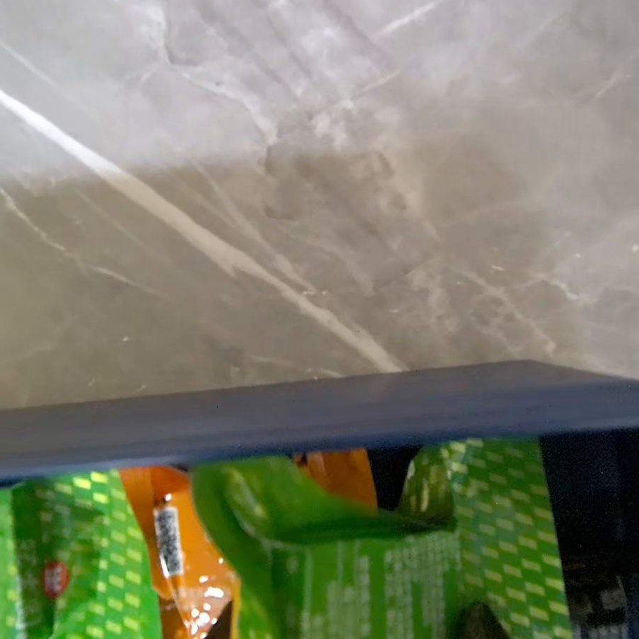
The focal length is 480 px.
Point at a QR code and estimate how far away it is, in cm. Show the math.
Position in the image: (167, 515)
Edge pixels: (164, 506), (173, 576)
Apparent span = √((173 − 164)² + (576 − 506)²) = 71 px
True span ≈ 1.4 cm
Distance from the camera = focal length × true span ÷ apparent span = 480 × 1.4 ÷ 71 = 9.5 cm
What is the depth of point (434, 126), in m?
0.115
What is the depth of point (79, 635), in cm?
9.9
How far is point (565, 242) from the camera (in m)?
0.115
